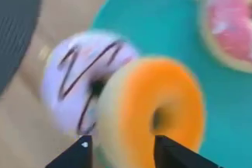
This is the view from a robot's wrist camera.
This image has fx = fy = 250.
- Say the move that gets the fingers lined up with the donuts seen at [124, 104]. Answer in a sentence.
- For the TCP to aim directly at the donuts seen at [124, 104], the required in-plane correction is 0.0 centimetres left and 1.1 centimetres up.
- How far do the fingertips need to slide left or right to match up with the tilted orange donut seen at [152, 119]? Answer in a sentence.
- The lateral move that lines the hand up with the tilted orange donut seen at [152, 119] is 1.7 centimetres right.
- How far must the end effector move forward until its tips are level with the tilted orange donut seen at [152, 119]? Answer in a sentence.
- The remaining forward travel before the fingers are even with the tilted orange donut seen at [152, 119] is 3.6 centimetres.
